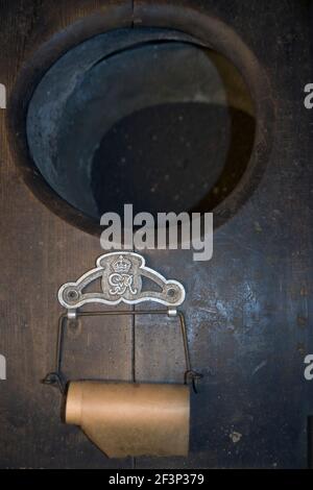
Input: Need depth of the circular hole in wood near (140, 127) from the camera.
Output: Roughly 123.0 centimetres from the viewpoint.
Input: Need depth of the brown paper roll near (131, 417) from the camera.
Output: Roughly 92.5 centimetres from the viewpoint.
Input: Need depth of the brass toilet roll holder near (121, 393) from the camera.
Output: Roughly 93.7 centimetres from the viewpoint.
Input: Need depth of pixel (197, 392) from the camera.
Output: Roughly 96.2 centimetres from the viewpoint.
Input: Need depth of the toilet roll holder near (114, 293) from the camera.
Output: Roughly 97.3 centimetres from the viewpoint.
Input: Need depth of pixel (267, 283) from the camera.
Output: Roughly 96.9 centimetres from the viewpoint.
